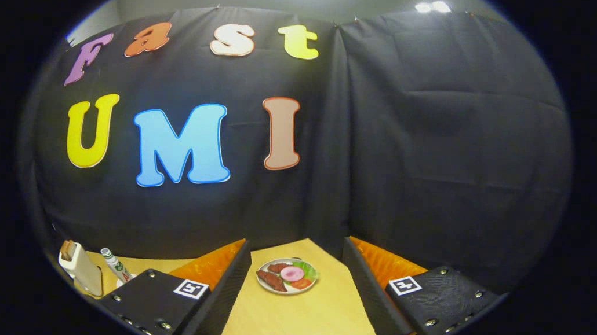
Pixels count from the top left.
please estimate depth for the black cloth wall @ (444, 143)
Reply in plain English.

Looks like 599 mm.

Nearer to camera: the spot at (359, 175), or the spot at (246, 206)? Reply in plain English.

The spot at (246, 206), it seems.

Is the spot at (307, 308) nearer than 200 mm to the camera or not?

No

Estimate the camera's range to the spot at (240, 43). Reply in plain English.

Looks like 641 mm.

